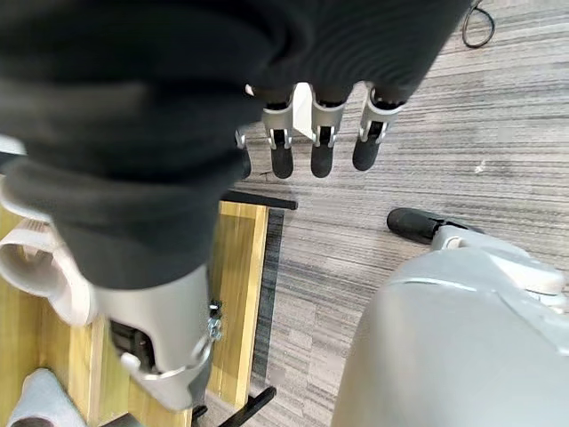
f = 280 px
Operator: What's the as-the-crow-flies distance from the spot at pixel column 230, row 221 to the spot at pixel column 301, row 213? (in inches)
Robot: About 7.8 in, straight-line.
Operator: The spot at pixel column 267, row 300 or the spot at pixel column 352, row 261: which one is farther away from the camera?
Robot: My answer is the spot at pixel column 267, row 300.
Operator: Need the farther of the spot at pixel column 230, row 221 and the spot at pixel column 141, row 17 from the camera.
Robot: That would be the spot at pixel column 230, row 221.
Operator: Next: the spot at pixel column 388, row 310 or the spot at pixel column 485, row 168, which is closer to the camera?
Robot: The spot at pixel column 388, row 310, by the look of it.
